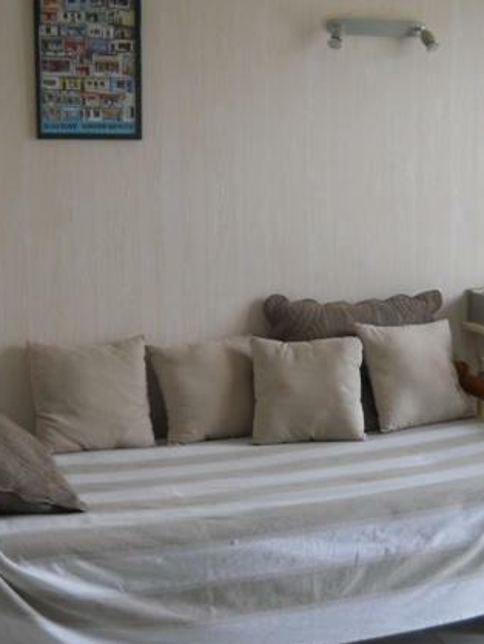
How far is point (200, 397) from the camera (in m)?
3.515
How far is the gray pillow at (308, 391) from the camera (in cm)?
355.0
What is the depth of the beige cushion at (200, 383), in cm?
358.0
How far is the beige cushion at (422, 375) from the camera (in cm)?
372.0
